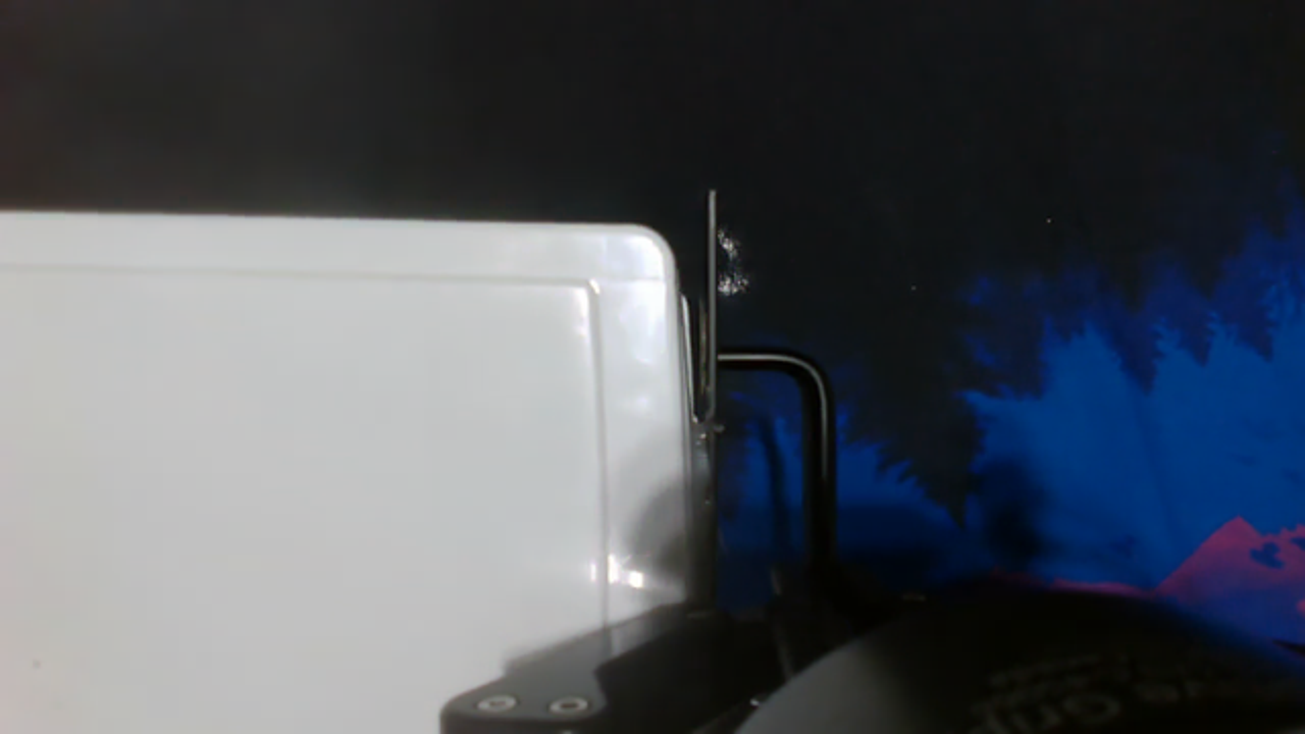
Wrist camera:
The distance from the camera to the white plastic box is 6.7 inches.
